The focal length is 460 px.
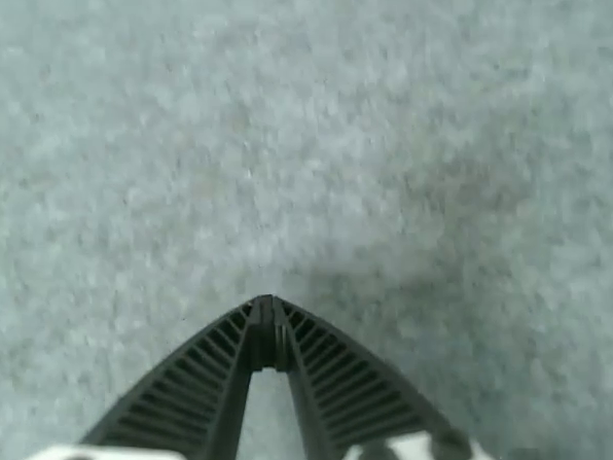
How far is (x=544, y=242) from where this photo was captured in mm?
178

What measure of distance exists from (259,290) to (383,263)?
5.0 centimetres

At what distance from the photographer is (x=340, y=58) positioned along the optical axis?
0.226m

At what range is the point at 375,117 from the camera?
0.689ft

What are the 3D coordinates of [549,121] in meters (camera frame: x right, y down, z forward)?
(0.102, -0.045, 0.198)

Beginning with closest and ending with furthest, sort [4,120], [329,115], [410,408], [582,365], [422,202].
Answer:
[410,408]
[582,365]
[422,202]
[329,115]
[4,120]

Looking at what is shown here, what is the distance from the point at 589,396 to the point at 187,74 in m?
0.220

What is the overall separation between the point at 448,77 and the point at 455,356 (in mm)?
124

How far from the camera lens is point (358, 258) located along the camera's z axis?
0.185 meters

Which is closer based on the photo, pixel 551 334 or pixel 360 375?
pixel 360 375

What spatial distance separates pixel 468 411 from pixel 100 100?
219 mm

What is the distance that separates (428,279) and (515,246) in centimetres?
3.6

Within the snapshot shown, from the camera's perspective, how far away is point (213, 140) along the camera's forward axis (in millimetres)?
217

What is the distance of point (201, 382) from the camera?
98 mm

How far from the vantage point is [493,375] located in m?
0.163

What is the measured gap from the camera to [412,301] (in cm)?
17.6

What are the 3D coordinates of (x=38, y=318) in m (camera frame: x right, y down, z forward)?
(-0.112, 0.037, 0.193)

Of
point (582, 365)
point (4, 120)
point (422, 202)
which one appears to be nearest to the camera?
point (582, 365)

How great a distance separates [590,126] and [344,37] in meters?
0.118

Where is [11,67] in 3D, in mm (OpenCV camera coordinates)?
(-163, -90, 254)

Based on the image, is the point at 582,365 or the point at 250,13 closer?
the point at 582,365

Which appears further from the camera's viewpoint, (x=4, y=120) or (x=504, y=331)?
(x=4, y=120)

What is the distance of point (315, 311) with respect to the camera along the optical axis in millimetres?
180
